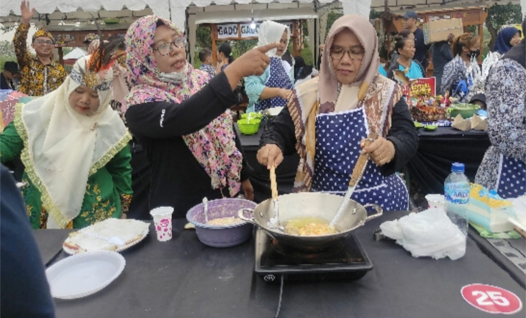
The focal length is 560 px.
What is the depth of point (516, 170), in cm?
232.9
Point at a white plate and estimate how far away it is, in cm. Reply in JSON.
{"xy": [106, 231], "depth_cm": 182.5}
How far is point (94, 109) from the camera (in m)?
2.32
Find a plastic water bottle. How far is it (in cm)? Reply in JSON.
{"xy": [457, 197], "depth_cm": 175.3}
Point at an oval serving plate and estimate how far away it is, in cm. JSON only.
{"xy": [84, 273], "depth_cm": 160.6}
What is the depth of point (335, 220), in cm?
167.1
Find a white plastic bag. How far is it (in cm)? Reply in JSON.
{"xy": [427, 234], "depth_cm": 160.6}
